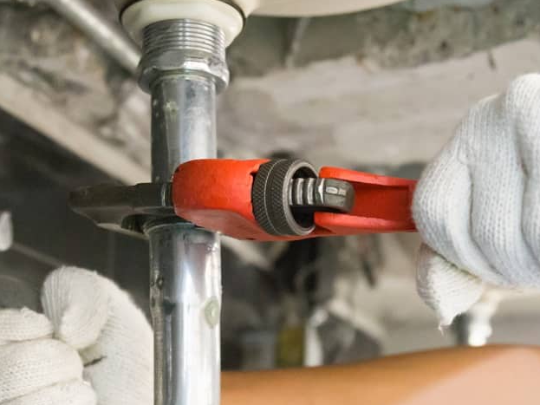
**Question:** Estimate the camera's range to the wrench jaw located at (256, 200). (in millimetres) No need to be exact.
**Answer:** 467

**Question:** How far is the metal rod located at (171, 289) from where the picture was taken? (in millimetres) No need to be exact.
**Answer:** 527

**Question:** The spot at (536, 377) or the spot at (521, 160), which one's closer?
**Answer:** spot at (521, 160)

**Question:** Which one is closer to the lens, the spot at (208, 78) or the spot at (195, 191), in this image?
**Answer:** spot at (195, 191)

**Question:** Taking depth into account, what's the distance between the wrench jaw located at (256, 200) and the metal rod located at (171, 289)? (in millimetres) No need to be exact.
**Answer:** 81

